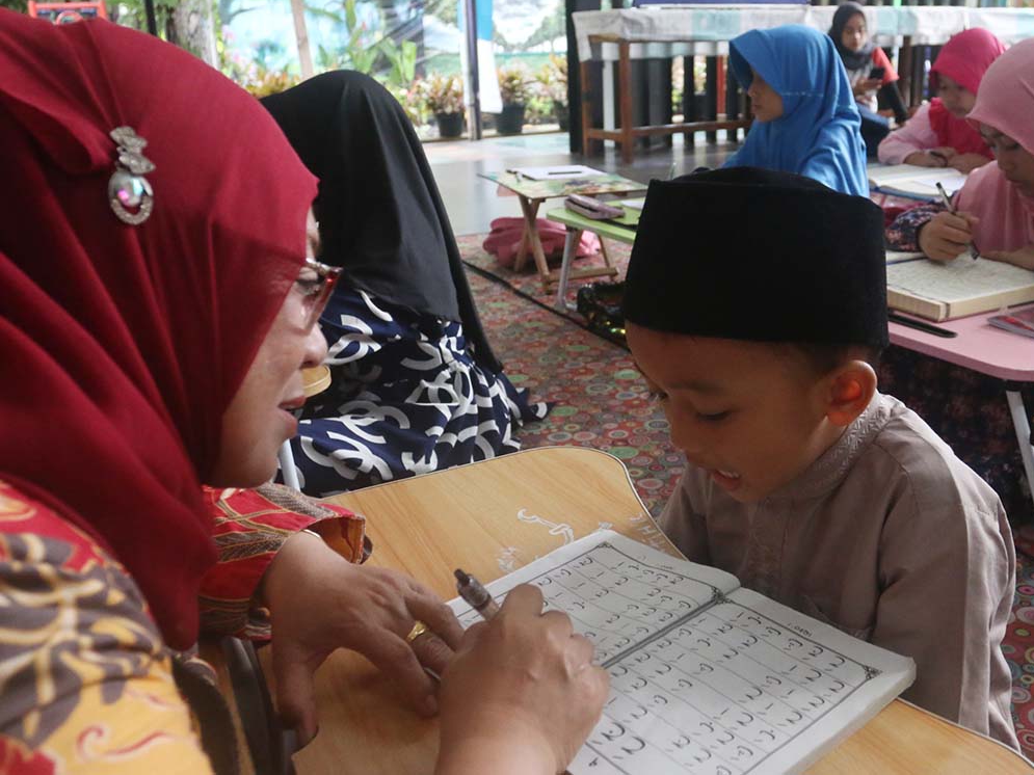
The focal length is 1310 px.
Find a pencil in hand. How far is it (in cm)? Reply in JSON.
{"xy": [958, 216], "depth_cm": 188.8}
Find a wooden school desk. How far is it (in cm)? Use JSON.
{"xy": [517, 535], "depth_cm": 103.0}
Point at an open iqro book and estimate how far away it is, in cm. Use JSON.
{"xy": [961, 287], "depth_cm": 174.2}
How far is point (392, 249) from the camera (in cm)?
181.4
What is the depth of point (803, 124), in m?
2.578
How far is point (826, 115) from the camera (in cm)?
257.4
